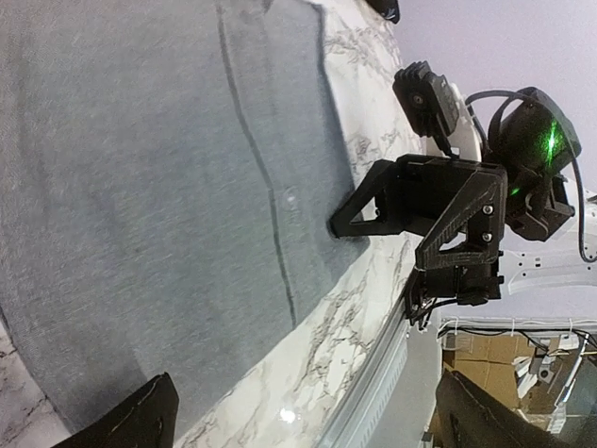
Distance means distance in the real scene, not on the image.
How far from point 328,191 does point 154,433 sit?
215 millimetres

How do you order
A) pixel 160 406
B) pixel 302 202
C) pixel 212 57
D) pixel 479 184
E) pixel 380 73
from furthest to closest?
pixel 380 73
pixel 302 202
pixel 479 184
pixel 212 57
pixel 160 406

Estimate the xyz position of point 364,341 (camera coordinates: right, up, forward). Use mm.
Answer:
(70, -125, 316)

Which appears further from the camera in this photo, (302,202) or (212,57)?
(302,202)

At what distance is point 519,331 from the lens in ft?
2.083

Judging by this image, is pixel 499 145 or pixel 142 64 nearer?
pixel 142 64

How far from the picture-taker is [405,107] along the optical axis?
0.217 meters

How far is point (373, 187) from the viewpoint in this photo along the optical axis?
0.250 meters

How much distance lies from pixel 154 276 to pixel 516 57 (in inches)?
28.23

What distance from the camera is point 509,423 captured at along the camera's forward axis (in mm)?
54

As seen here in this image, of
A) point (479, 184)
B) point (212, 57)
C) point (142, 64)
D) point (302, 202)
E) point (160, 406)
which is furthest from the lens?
point (302, 202)

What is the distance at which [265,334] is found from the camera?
0.611 ft

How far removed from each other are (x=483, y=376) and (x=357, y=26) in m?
2.550

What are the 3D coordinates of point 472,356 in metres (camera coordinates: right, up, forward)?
(1.291, -0.978, 1.986)

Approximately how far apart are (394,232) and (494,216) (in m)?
0.100

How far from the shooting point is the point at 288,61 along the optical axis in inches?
8.76

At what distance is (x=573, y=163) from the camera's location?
0.206 m

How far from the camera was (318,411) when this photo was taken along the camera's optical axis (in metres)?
0.234

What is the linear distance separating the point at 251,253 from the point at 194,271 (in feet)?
0.136

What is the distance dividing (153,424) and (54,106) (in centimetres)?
11.8

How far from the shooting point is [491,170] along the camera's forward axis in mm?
190

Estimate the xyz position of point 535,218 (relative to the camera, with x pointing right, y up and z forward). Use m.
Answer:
(0.232, 0.007, 0.252)

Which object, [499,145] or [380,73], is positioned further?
[380,73]
